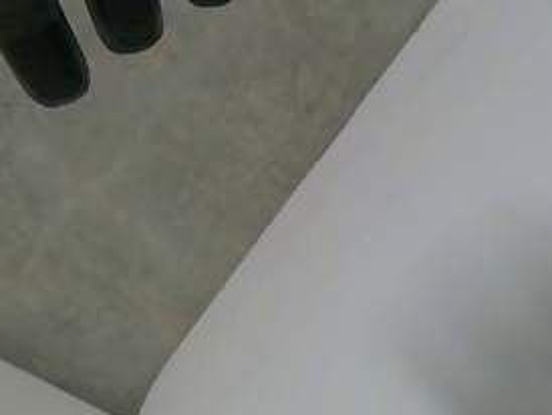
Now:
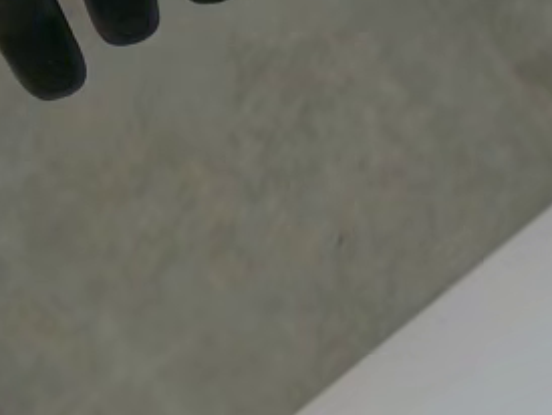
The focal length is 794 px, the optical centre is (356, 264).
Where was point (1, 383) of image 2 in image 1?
out of view
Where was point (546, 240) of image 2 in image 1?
out of view
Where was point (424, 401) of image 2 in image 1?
[442, 129]
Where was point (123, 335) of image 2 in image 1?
[56, 154]
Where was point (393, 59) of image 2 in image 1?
out of view
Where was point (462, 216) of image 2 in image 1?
out of view
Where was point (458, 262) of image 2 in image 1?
out of view
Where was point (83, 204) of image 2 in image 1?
out of view
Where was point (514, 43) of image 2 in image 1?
out of view
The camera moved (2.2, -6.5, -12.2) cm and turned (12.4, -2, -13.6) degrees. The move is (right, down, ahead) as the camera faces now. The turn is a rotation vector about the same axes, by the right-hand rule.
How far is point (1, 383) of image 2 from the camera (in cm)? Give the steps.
Match in image 1: out of view, so can't triangulate
Depth ≈ 69.6 cm
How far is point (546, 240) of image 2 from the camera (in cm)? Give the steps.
Match in image 1: out of view, so can't triangulate
Depth ≈ 68.1 cm
